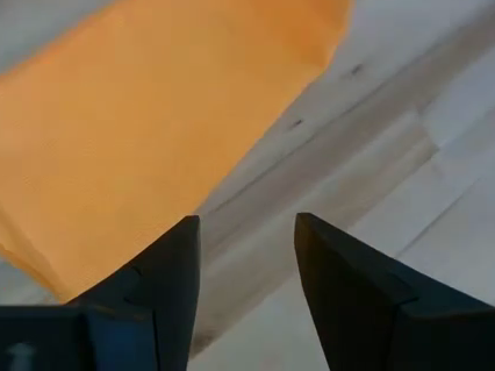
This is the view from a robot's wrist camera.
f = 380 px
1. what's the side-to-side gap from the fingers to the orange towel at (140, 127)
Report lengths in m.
0.063 metres to the left
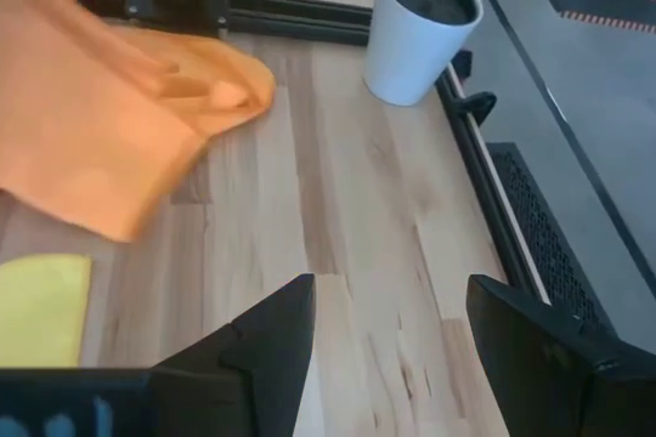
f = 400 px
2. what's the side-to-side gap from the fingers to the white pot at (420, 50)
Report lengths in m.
0.067 metres to the right
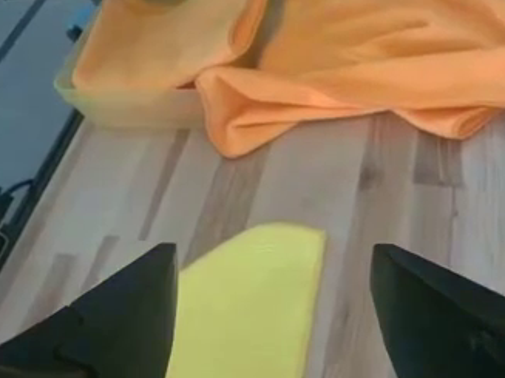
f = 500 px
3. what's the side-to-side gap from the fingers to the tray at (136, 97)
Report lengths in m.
0.101 metres to the left
